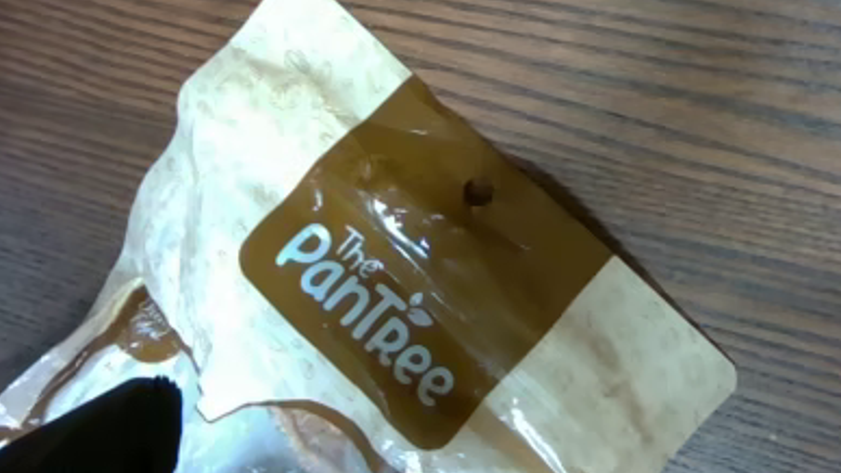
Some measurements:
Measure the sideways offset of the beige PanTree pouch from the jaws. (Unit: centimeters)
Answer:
left by 1.8 centimetres
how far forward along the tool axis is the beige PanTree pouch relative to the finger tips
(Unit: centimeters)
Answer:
5.9 centimetres
